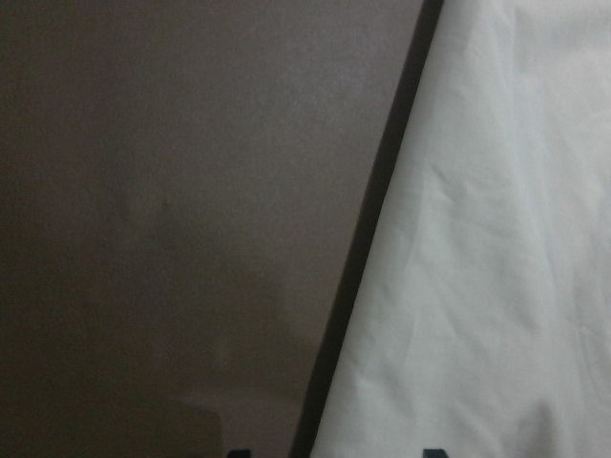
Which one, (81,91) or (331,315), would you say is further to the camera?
(331,315)

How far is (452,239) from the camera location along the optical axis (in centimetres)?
19.4

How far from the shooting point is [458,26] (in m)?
0.209

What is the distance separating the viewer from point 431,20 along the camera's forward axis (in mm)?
221

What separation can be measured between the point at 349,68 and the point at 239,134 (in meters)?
0.064

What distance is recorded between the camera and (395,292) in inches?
7.24

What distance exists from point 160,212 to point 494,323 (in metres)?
0.149

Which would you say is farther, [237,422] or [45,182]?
[237,422]

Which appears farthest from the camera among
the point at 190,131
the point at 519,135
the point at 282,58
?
the point at 519,135

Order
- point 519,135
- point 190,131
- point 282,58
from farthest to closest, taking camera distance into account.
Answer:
1. point 519,135
2. point 282,58
3. point 190,131

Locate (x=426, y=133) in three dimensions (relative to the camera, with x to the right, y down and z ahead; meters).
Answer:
(0.053, -0.044, 0.197)

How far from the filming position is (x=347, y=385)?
6.94 inches

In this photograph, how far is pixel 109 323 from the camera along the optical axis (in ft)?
0.443

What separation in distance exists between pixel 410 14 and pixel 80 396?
0.687 feet

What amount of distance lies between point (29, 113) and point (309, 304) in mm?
113

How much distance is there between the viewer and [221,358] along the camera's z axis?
15.4 cm

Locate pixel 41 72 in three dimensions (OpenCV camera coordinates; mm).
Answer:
(-76, -46, 128)

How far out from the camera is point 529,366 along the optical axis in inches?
8.09

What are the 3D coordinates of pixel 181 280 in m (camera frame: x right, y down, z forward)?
(-0.041, 0.016, 0.147)

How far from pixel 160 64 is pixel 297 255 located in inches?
3.26

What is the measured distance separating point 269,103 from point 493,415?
0.531ft

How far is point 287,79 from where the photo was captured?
0.174 metres

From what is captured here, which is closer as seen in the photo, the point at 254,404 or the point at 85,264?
the point at 85,264
